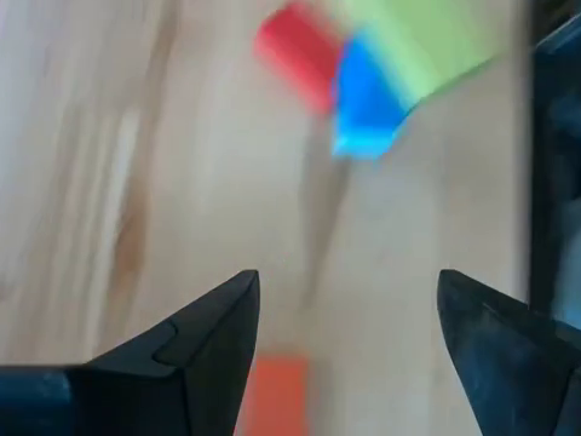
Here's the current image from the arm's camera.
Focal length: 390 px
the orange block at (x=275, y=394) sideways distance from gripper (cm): 3.1 left
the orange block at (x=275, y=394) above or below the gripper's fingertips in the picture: below
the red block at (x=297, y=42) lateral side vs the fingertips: left
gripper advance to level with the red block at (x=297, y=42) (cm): 14.4
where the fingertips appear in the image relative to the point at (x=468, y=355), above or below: above
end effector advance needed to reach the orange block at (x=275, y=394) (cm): 5.4
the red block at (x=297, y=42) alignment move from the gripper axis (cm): 2.2 left, 7.4 up
